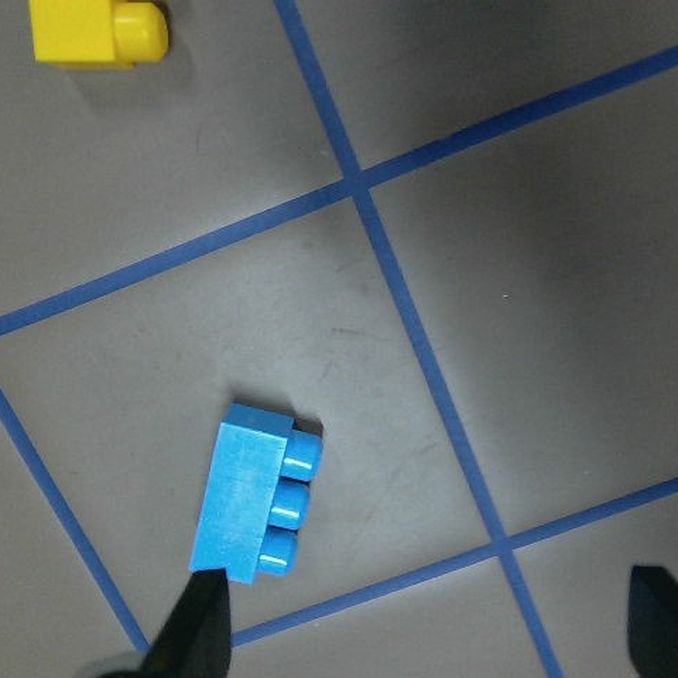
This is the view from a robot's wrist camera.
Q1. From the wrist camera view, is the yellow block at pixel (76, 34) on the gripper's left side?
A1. Yes.

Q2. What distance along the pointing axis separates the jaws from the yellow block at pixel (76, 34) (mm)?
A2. Roughly 160 mm.

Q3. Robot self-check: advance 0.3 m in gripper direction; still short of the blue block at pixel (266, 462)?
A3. No.

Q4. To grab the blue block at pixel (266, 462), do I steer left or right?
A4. Left.

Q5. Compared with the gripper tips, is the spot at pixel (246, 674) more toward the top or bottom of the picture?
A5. Bottom.

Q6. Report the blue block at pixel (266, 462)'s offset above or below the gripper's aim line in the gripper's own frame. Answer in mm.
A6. Down: 28 mm.

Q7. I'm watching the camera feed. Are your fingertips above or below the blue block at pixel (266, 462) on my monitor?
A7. Below.

